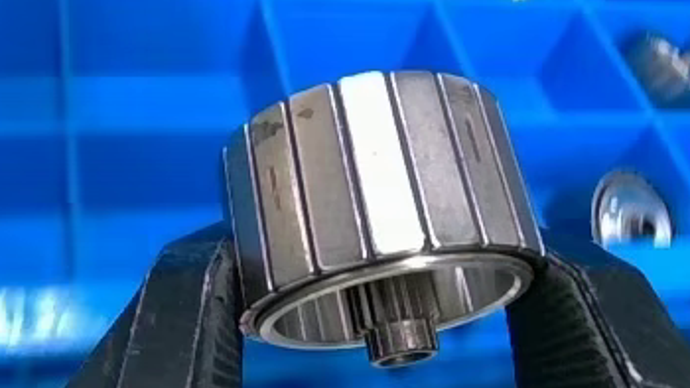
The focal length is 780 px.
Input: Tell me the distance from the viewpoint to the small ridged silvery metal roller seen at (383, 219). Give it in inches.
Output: 3.1
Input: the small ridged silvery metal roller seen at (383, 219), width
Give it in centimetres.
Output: 3.3
